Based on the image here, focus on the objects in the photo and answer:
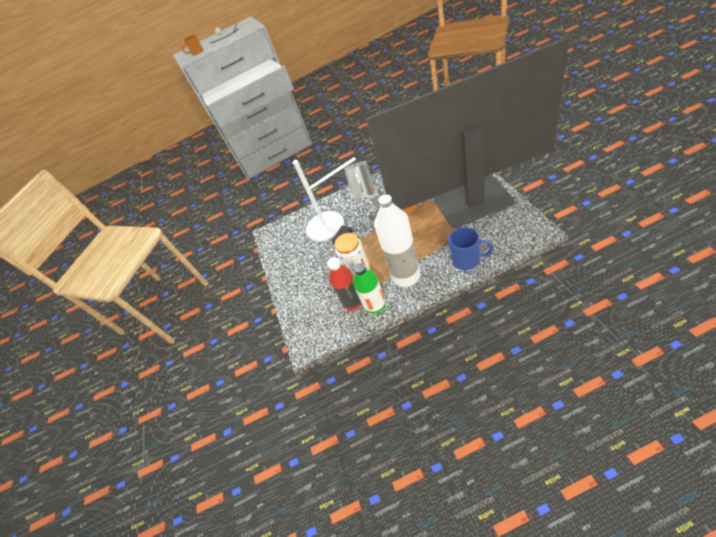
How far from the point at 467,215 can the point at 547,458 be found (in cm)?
88.6

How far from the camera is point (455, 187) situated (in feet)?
4.068

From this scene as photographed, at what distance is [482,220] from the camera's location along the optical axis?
125.2cm

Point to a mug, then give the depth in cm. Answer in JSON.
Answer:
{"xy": [359, 180], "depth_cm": 122.2}

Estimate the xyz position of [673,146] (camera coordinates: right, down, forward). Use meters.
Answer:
(1.647, -0.638, 2.065)

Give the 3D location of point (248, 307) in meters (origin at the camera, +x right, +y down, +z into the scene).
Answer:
(-0.594, 0.211, 2.141)

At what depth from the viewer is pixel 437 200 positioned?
4.396 ft

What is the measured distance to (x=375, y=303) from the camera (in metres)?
1.105

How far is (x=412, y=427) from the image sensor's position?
5.062ft

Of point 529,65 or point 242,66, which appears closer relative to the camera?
point 529,65

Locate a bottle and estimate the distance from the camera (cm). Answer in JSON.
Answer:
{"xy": [396, 242], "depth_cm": 102.0}

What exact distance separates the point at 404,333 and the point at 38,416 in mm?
1942

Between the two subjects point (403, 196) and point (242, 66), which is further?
point (242, 66)

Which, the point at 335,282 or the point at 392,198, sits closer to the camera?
the point at 335,282

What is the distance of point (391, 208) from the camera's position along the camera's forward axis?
97.1cm

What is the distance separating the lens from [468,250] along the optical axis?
108.2cm

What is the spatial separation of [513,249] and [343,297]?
51.6 cm

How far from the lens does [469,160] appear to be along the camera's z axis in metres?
1.144
